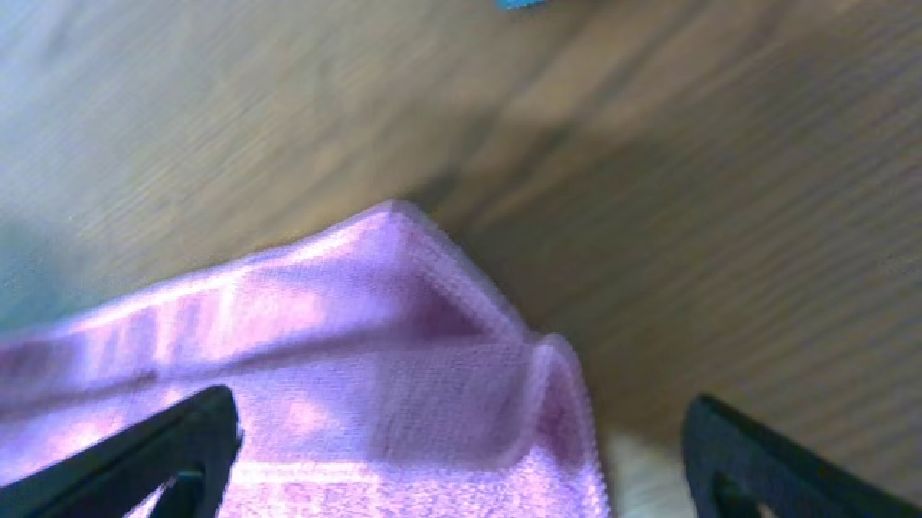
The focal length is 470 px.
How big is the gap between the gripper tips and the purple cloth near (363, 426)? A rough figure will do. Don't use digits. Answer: Seventy millimetres
